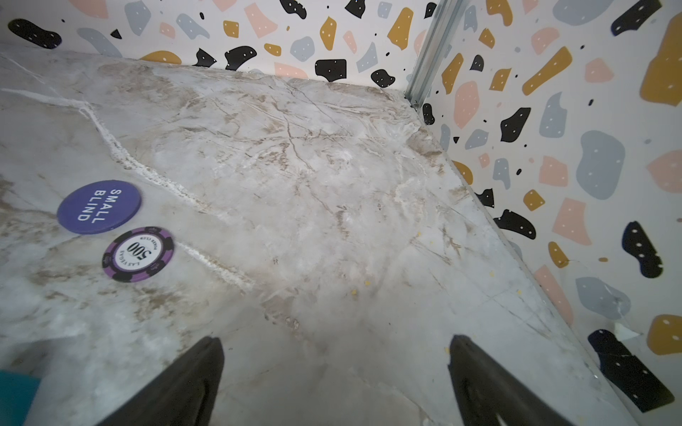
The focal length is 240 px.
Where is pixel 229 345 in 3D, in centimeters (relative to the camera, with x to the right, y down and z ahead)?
(-6.5, 7.5, 14.4)

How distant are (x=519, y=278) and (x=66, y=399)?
0.318 meters

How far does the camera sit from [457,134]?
1.293 feet

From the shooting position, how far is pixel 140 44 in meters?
0.344

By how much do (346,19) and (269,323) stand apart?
417 millimetres

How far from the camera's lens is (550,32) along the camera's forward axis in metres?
0.265

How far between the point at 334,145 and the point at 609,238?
0.285 meters

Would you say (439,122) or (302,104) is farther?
(439,122)

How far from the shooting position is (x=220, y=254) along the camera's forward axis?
0.178m

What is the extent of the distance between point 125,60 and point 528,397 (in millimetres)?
475

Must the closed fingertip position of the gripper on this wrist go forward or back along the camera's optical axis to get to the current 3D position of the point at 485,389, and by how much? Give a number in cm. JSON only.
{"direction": "back", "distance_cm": 2.2}

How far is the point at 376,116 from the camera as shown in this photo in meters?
0.354

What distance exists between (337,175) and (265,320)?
15.1 cm

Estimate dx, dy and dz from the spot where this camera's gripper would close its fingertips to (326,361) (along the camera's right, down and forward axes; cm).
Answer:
(-0.7, 3.7, 5.4)

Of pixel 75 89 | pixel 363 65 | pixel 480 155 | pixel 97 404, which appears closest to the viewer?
pixel 97 404

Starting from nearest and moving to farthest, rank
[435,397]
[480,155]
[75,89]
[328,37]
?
[435,397]
[75,89]
[480,155]
[328,37]

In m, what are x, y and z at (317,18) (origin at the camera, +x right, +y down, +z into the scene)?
(-0.029, -0.276, 0.366)

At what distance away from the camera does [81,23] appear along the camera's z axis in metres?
0.318

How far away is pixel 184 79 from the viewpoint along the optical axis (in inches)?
12.38

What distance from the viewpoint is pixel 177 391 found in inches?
2.75

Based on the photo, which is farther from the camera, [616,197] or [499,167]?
[499,167]

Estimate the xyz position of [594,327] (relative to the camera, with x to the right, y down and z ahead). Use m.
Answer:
(0.254, 0.106, 0.234)

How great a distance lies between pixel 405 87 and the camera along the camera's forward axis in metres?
0.473

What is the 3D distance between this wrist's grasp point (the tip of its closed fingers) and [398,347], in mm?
87

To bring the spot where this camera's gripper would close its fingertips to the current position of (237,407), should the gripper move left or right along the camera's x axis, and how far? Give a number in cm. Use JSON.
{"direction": "left", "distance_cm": 5.4}

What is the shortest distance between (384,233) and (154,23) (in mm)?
414
